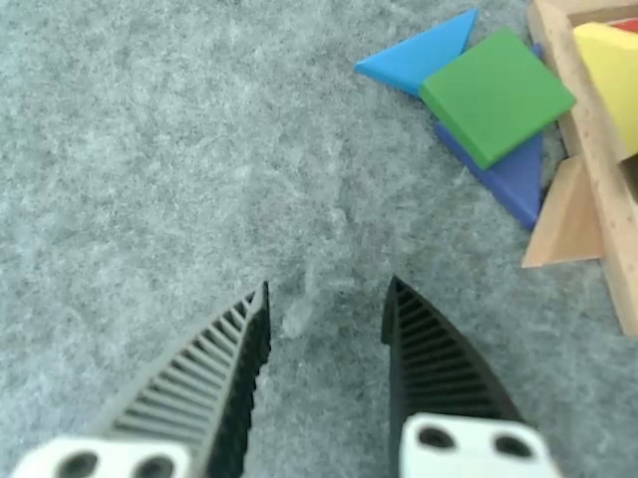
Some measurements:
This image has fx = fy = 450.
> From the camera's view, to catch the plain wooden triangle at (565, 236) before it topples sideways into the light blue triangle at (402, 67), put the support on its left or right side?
left
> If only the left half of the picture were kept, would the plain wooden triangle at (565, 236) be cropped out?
yes
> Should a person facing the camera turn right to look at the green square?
no
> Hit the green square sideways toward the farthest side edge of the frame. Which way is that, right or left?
left
